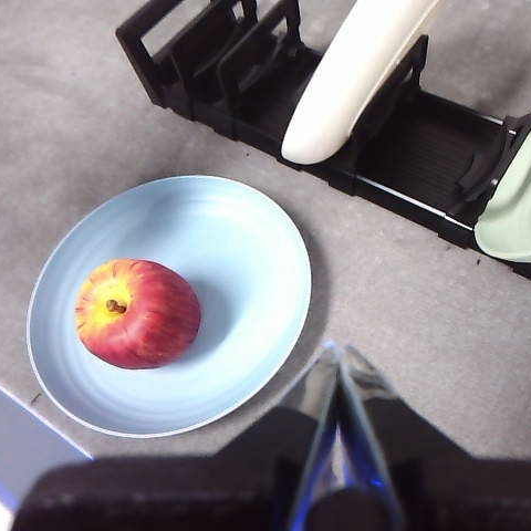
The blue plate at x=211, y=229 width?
around 19.8 cm
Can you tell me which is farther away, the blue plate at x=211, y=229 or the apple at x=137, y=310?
the blue plate
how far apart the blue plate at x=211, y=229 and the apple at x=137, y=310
around 11.7 cm
